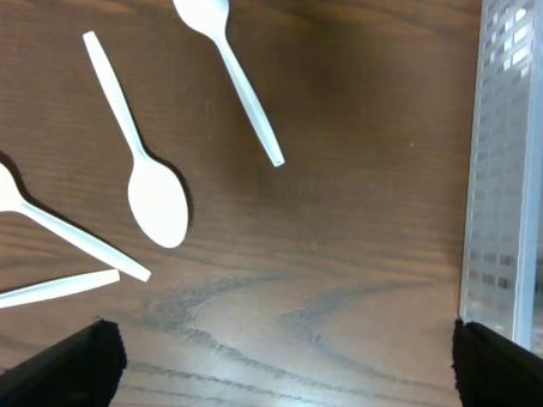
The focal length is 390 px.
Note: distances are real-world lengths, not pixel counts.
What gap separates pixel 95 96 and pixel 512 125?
0.912 feet

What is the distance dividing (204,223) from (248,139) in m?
0.069

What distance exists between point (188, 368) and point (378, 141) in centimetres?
21.3

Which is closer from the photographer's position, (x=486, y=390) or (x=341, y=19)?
(x=486, y=390)

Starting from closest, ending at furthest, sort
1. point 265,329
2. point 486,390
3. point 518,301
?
1. point 486,390
2. point 518,301
3. point 265,329

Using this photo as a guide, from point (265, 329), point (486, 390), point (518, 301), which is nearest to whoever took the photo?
point (486, 390)

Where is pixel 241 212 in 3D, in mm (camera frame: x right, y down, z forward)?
(-21, 7, 283)

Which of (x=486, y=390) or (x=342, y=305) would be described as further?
(x=342, y=305)

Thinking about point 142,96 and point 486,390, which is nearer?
point 486,390

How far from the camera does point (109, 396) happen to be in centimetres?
9.2

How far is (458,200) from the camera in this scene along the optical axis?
11.13 inches

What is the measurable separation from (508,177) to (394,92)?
0.345ft

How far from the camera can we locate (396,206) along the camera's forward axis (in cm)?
28.2

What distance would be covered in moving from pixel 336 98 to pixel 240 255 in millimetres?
135

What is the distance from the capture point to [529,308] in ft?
0.638

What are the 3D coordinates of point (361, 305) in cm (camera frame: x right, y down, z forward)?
(6.5, 7.4, 28.0)

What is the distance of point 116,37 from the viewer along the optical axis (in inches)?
11.36

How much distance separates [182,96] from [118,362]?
22.5 cm

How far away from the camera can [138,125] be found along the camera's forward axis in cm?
28.6

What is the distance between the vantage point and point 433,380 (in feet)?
0.910

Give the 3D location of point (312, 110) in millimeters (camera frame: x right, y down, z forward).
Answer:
(30, -68, 286)

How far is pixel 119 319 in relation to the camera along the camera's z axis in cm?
28.0

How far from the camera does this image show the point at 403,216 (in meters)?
0.282
